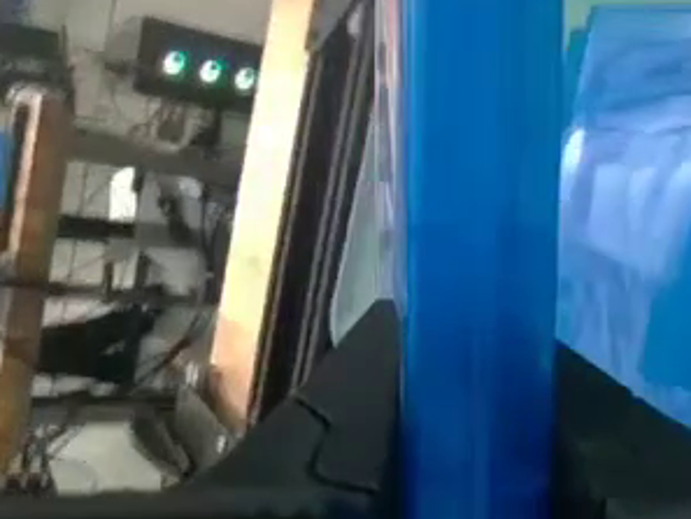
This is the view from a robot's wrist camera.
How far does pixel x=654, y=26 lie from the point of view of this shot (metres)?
Pixel x=654, y=26 sits about 0.260 m away.
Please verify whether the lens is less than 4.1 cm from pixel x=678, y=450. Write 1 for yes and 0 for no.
0
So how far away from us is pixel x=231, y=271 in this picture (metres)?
Roughly 0.607 m from the viewpoint.
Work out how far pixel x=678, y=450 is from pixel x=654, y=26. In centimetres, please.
About 23.7 cm, straight-line.
